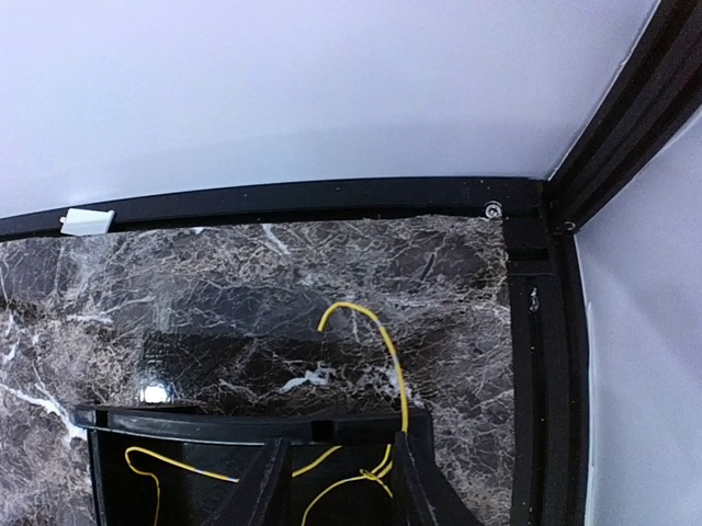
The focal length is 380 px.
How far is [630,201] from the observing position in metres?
0.175

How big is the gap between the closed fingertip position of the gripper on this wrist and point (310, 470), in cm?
10.0

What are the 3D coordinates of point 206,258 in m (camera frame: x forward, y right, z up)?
(0.223, -0.083, 0.004)

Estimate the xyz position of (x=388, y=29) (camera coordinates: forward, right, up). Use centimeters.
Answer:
(13.5, 2.0, 9.8)

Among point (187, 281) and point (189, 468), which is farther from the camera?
point (187, 281)

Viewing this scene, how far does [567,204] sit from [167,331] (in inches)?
10.50

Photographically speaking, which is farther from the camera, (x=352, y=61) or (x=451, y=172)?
(x=451, y=172)

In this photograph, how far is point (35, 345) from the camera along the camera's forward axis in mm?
219

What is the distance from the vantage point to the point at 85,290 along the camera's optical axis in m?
0.227

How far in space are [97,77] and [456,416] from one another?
256 mm

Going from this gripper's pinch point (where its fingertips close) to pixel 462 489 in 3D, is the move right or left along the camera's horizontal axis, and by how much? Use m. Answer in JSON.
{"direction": "right", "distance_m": 0.063}

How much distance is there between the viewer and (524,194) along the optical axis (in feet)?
0.766

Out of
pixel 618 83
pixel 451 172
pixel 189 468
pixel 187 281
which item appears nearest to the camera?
pixel 618 83

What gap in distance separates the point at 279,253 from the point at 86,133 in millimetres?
147

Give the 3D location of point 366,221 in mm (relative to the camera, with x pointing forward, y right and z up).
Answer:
(218, 15, 24)

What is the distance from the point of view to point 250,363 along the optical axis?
0.655 feet

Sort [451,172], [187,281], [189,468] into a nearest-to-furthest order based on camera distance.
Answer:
[189,468] → [187,281] → [451,172]

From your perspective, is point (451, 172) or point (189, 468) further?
point (451, 172)

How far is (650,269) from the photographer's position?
158 mm

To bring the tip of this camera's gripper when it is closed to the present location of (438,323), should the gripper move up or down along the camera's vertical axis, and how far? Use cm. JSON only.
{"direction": "up", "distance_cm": 2.0}

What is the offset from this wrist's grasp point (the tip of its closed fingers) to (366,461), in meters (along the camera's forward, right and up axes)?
(0.080, 0.013, -0.049)

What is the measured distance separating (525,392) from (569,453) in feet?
0.218

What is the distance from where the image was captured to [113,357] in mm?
209

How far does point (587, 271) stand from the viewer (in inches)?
9.02

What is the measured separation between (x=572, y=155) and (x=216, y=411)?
0.260 metres

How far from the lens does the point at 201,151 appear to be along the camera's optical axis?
0.218 meters

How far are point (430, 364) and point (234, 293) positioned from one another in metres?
0.118
